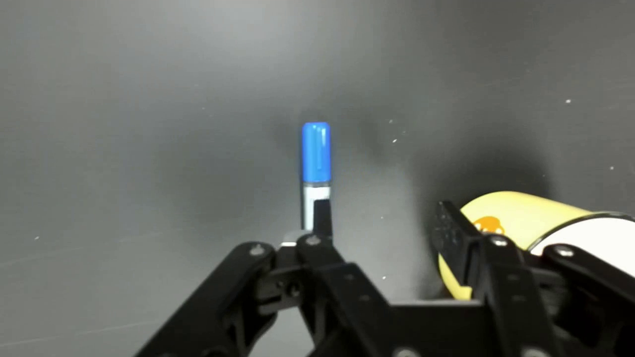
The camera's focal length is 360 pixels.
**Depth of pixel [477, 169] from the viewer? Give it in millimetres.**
255 mm

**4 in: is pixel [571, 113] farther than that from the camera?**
yes

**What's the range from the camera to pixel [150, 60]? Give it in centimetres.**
22.7 cm

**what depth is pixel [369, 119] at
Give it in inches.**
9.6 in

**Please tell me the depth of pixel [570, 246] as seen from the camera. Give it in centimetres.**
11.9 cm

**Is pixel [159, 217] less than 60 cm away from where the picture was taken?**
yes

